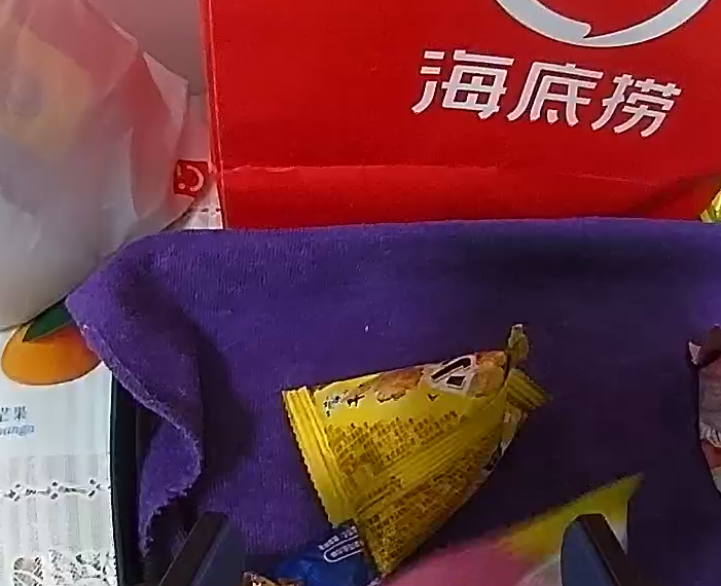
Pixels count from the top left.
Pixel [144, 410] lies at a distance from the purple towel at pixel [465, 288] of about 12.8 cm.
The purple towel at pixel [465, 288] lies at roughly 24.3 cm from the camera.
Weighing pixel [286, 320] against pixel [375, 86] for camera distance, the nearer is pixel [375, 86].
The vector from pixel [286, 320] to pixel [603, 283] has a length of 13.2 cm.
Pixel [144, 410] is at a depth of 18.3 cm.
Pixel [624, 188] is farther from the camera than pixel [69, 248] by 3.5 cm.
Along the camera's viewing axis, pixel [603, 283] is 25.4 cm out.
